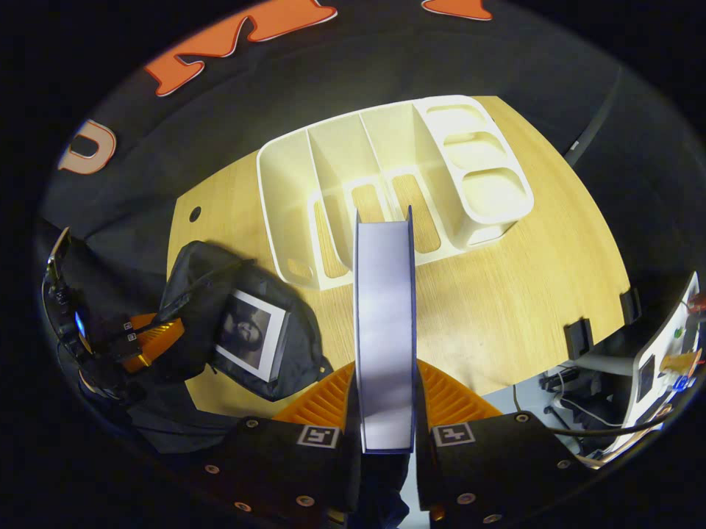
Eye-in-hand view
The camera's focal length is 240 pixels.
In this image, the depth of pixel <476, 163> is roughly 23.3 cm.
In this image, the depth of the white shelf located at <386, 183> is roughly 42.6 cm.
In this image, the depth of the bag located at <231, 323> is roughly 41.0 cm.
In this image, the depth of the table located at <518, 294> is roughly 31.5 cm.
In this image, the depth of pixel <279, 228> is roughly 33.6 cm.
